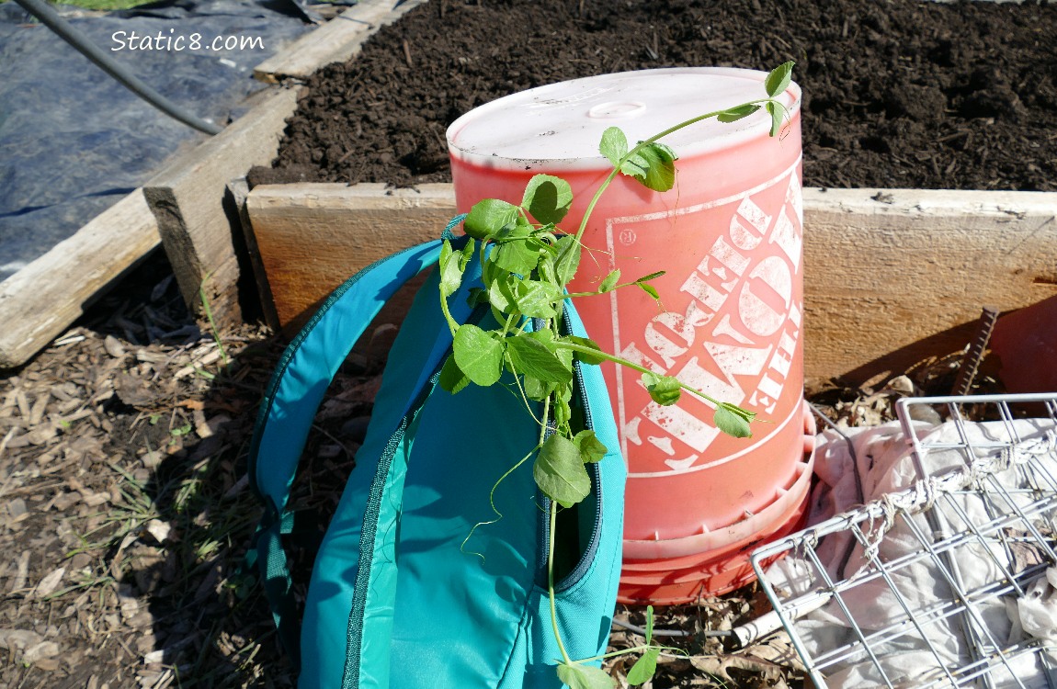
Please tell me the depth of the orange plastic bucket as seen from the camera. (in millimeters) -> The camera is 705 millimetres from the orange plastic bucket.
So how long's the orange plastic bucket? (in millimeters) -> Roughly 359 millimetres.
In three-dimensional space, how far apart are the orange plastic bucket at [698, 288] and the backpack shoulder strap at [301, 408]? (in millimeters) -> Best guess: 297 millimetres.
Report the depth value at the backpack shoulder strap. (in millimeters) -> The camera is 769 millimetres from the backpack shoulder strap.
